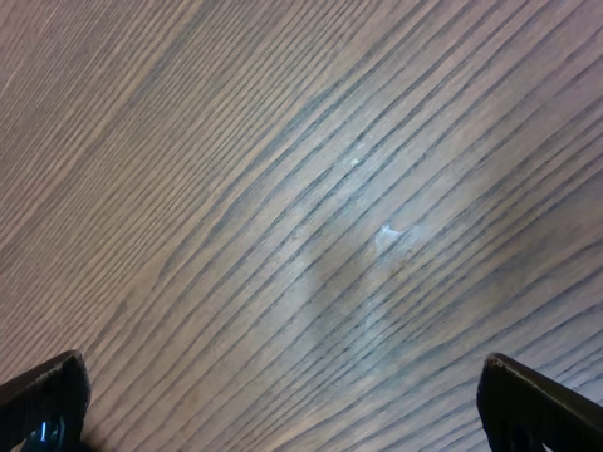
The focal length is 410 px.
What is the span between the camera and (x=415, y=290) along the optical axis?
0.638ft

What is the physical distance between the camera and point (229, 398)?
227 mm

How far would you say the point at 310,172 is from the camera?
206 millimetres

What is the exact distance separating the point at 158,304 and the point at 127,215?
0.057m

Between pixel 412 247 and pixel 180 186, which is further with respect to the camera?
pixel 180 186

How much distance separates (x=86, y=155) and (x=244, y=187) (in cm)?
11.2

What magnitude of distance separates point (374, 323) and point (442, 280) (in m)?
0.038

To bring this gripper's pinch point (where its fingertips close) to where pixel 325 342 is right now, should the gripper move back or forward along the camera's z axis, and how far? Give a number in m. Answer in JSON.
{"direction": "forward", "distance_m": 0.113}

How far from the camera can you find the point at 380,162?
0.644 ft

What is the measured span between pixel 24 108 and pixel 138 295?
0.151 meters

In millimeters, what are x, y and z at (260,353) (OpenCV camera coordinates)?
(-22, 69, 220)

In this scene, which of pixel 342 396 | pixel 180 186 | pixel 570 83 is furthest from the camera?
pixel 180 186

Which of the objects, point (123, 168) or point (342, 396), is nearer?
point (342, 396)

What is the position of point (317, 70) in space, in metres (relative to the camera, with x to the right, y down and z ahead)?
(0.008, -0.077, 0.203)

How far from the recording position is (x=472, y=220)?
7.31 inches

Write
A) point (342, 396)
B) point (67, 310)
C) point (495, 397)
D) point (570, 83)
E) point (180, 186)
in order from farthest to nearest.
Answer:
1. point (67, 310)
2. point (180, 186)
3. point (342, 396)
4. point (570, 83)
5. point (495, 397)

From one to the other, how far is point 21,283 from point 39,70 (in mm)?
144

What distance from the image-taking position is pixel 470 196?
185 millimetres

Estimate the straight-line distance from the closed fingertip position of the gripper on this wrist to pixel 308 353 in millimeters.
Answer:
121

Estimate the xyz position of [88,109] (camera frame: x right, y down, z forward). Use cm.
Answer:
(-13.3, -7.2, 24.6)

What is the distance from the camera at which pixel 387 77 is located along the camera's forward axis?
0.193m

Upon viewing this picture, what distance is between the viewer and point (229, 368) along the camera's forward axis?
8.88 inches

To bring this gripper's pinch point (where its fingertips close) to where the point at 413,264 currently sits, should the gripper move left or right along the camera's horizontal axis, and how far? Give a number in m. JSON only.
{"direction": "right", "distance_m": 0.057}

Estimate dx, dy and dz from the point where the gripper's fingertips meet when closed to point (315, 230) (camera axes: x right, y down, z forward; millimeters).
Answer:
(12, -32, 112)

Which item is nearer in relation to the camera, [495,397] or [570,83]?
[495,397]

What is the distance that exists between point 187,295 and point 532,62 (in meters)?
0.204

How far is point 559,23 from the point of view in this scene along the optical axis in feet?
0.564
